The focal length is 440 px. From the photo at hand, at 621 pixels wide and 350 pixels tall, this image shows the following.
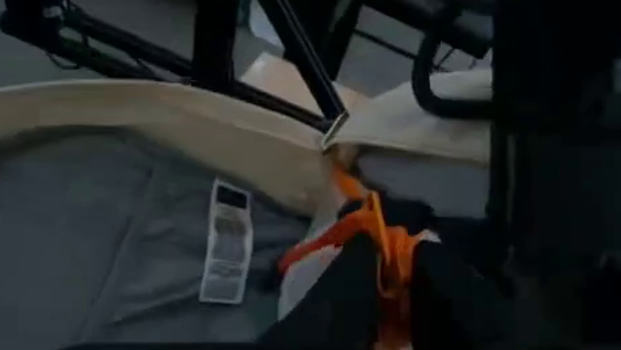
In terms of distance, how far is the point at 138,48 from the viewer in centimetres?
61.8

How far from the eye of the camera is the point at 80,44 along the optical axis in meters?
0.61

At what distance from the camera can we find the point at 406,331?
0.295 feet

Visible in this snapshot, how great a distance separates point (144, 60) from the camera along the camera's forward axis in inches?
24.43

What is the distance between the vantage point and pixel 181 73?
61.3 centimetres

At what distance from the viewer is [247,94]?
2.043ft

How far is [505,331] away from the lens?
2.28 inches

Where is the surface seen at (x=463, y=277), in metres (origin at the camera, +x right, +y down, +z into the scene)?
(0.027, 0.018, 0.077)

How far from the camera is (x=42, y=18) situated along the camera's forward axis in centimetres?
59.0

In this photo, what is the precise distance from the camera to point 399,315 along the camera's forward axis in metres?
0.09

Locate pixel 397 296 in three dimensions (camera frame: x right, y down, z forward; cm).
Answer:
(1.9, 2.6, 9.2)
